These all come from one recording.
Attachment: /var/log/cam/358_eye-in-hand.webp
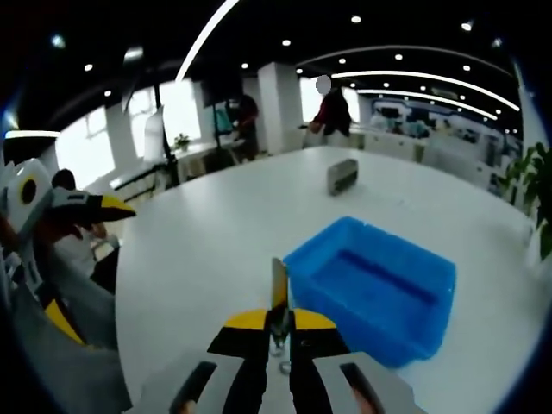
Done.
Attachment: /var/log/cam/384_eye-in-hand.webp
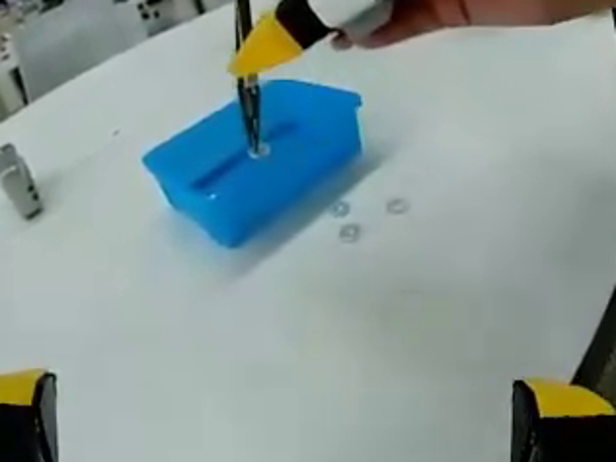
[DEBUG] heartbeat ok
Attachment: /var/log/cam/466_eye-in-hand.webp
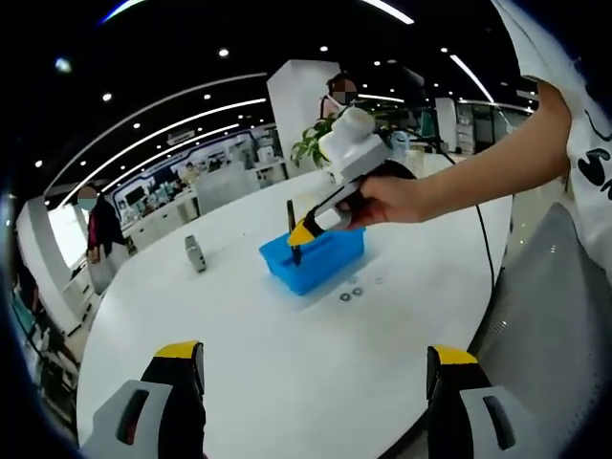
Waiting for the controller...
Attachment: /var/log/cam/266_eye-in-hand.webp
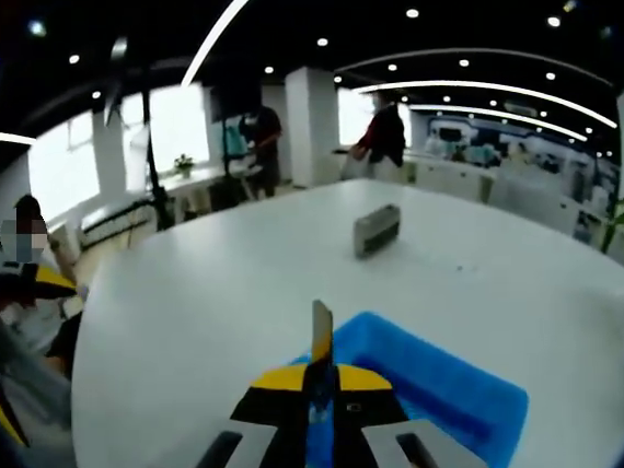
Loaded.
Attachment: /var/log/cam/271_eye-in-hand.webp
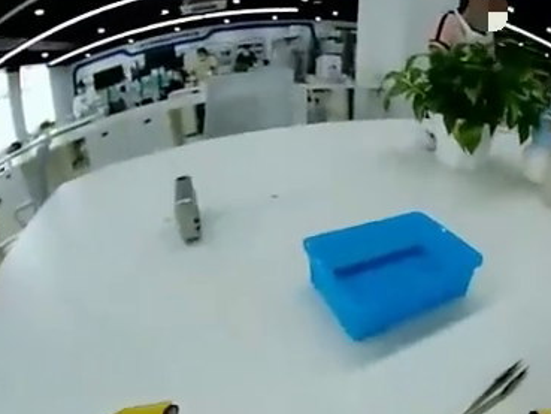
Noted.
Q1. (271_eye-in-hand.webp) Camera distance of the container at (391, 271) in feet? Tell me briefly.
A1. It's roughly 1.2 ft from the lens.

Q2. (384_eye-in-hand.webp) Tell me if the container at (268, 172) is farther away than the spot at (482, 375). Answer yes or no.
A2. yes

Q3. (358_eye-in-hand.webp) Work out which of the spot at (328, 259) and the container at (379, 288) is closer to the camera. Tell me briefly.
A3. That's the container at (379, 288).

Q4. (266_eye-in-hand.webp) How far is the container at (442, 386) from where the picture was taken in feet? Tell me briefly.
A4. It's roughly 0.4 ft from the lens.

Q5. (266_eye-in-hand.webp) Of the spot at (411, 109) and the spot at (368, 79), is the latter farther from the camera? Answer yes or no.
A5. no

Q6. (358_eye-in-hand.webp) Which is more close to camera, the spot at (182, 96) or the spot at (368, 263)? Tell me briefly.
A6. The spot at (368, 263), it seems.

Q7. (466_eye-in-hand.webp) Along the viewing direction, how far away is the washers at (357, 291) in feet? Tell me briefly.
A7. The washers at (357, 291) sits about 1.0 ft away.

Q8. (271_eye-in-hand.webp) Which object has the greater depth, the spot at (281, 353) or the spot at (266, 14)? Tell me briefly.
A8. The spot at (266, 14) is the farther one.

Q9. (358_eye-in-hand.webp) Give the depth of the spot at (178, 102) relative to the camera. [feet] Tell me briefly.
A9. Around 10.4 ft.

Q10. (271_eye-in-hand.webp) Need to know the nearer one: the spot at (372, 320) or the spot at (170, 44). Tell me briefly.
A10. Should be the spot at (372, 320).

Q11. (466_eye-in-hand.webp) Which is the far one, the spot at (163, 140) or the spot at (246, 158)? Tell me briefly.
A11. The spot at (163, 140) lies farther out.

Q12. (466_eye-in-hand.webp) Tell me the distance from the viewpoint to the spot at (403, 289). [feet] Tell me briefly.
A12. Approximately 0.9 ft.

